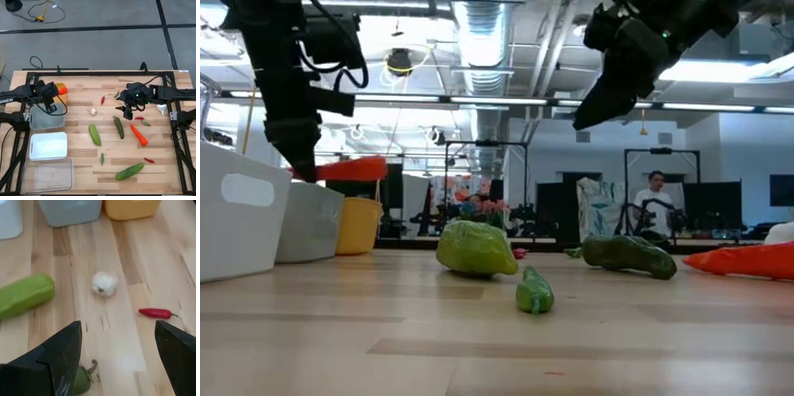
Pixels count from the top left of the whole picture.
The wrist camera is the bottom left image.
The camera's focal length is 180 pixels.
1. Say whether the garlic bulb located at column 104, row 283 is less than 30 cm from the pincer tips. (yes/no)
yes
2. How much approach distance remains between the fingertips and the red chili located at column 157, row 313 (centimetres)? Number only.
16.8
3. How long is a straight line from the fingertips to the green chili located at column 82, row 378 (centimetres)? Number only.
14.7
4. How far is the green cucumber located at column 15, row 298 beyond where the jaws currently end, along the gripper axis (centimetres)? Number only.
14.9
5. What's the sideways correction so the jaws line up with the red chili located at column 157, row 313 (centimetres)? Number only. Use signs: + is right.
8.0
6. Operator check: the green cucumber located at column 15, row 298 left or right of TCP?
left
